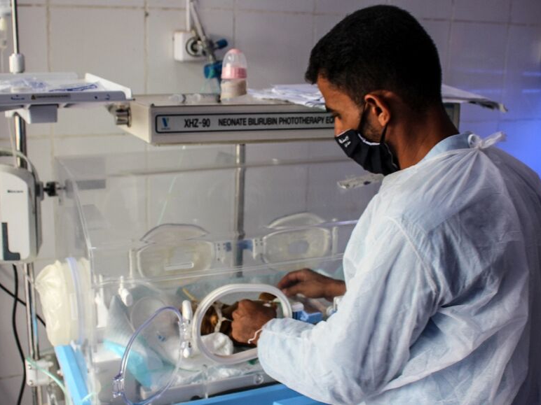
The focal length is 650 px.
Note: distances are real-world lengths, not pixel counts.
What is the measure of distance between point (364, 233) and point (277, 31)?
4.04ft

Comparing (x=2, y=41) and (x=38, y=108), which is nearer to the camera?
(x=38, y=108)

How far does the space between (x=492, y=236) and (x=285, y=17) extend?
1382 millimetres

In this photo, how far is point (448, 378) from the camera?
1.05 metres

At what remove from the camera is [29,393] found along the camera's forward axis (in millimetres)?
2052

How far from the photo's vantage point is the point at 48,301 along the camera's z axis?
153cm

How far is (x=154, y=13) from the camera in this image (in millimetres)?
1969

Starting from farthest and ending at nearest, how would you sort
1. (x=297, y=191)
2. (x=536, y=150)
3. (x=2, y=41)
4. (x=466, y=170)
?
1. (x=536, y=150)
2. (x=297, y=191)
3. (x=2, y=41)
4. (x=466, y=170)

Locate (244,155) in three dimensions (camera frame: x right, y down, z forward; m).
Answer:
(-0.08, -0.15, 2.05)

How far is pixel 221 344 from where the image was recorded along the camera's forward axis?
1.44 m

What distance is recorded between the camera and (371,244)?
1015mm

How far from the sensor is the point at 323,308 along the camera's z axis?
1571mm

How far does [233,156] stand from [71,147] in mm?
498

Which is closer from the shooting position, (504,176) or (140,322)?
(504,176)

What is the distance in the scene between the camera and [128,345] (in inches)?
52.1

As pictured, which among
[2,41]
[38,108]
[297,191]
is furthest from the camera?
[297,191]

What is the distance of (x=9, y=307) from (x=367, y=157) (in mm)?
1319

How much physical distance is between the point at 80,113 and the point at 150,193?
355mm

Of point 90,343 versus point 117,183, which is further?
point 117,183

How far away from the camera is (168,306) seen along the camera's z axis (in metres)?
1.37

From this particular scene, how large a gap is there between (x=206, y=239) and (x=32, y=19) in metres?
0.81

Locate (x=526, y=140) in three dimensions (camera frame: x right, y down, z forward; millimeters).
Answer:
(1095, -267, 2811)

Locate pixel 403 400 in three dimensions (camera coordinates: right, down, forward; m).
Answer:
(0.22, 0.33, 1.07)
